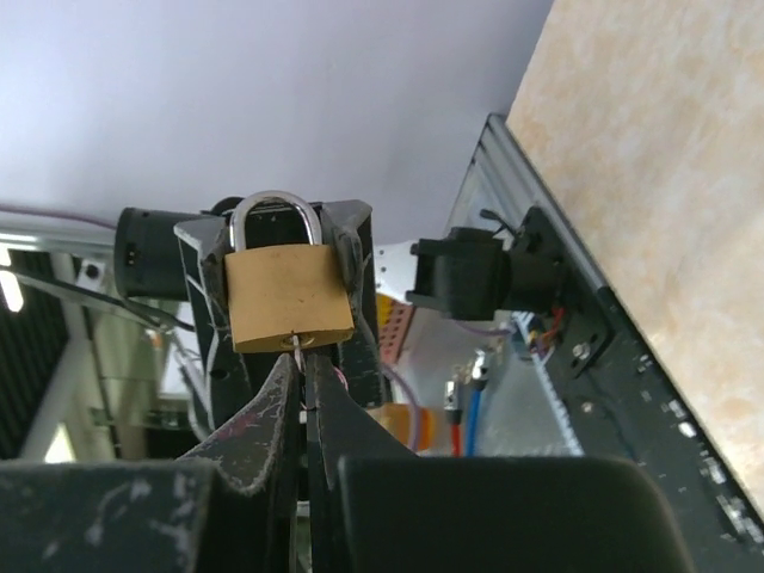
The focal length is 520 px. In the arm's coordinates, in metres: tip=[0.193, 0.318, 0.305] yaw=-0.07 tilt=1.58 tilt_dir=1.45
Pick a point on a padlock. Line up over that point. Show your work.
Padlock: at (289, 301)
Spot straight below the gripper: (308, 361)
Gap right in the image: about 0.009 m, ignoring height (the point only appears left of the landing spot because of the viewpoint)
Gap up in the image: about 0.014 m
Image right, in the arm's axes = (cos(yaw), sin(yaw)) = (cos(-0.07), sin(-0.07)) = (0.998, -0.070)
Image up, in the arm's axes = (-sin(yaw), cos(yaw)) = (0.070, 0.998)
Move = gap right * image right + gap up * image up = 0.009 * (0.998, -0.070) + 0.014 * (0.070, 0.998) = (0.010, 0.013) m
Target = tip + move = (0.193, 0.318) + (0.010, 0.013) = (0.203, 0.331) m
Length of the move = sqrt(0.010^2 + 0.013^2) = 0.016 m
Already lined up (within 0.02 m)? 0.016 < 0.02, so yes
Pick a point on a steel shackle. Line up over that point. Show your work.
Steel shackle: at (267, 196)
Spot straight below the gripper: (308, 361)
Gap right in the image: about 0.011 m, ignoring height (the point only appears left of the landing spot because of the viewpoint)
Gap up in the image: about 0.059 m
Image right, in the arm's axes = (cos(yaw), sin(yaw)) = (cos(-0.07), sin(-0.07)) = (0.998, -0.070)
Image up, in the arm's axes = (-sin(yaw), cos(yaw)) = (0.070, 0.998)
Move = gap right * image right + gap up * image up = 0.011 * (0.998, -0.070) + 0.059 * (0.070, 0.998) = (0.015, 0.058) m
Target = tip + move = (0.193, 0.318) + (0.015, 0.058) = (0.208, 0.376) m
Length of the move = sqrt(0.015^2 + 0.058^2) = 0.060 m
Already lined up (within 0.02 m)? 0.060 >= 0.02, so no
